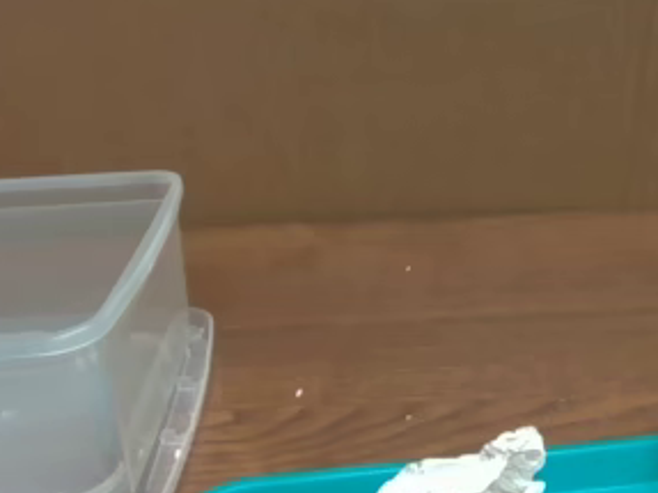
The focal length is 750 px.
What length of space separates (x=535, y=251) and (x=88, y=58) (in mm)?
363

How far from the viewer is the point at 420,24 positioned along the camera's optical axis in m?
0.557

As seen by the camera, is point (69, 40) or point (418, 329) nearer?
point (418, 329)

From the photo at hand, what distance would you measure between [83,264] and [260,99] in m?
0.206

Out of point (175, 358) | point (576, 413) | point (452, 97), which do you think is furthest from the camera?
point (452, 97)

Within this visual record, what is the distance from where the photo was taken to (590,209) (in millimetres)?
609

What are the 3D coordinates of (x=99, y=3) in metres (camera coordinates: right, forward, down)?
(-0.163, 0.567, -0.173)

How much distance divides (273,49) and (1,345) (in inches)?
13.73

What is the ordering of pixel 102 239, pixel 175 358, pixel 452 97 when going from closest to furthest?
pixel 175 358
pixel 102 239
pixel 452 97

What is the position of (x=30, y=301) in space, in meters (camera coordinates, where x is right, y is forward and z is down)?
(-0.181, 0.470, 0.035)

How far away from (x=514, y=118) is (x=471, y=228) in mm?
92

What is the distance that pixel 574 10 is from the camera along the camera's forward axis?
0.546m

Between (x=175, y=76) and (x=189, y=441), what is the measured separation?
1.021 feet

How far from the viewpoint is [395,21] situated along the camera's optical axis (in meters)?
0.558

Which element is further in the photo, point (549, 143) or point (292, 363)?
point (549, 143)

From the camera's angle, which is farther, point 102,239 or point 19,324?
point 19,324

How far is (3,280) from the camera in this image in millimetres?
463

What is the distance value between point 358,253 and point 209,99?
0.165 m

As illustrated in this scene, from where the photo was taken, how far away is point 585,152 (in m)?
0.589

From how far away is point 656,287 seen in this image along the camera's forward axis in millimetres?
487

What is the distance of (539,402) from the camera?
1.263 ft

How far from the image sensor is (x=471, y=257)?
54.8cm

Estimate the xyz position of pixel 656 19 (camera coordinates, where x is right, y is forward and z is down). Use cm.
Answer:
(24.1, 54.4, -16.7)
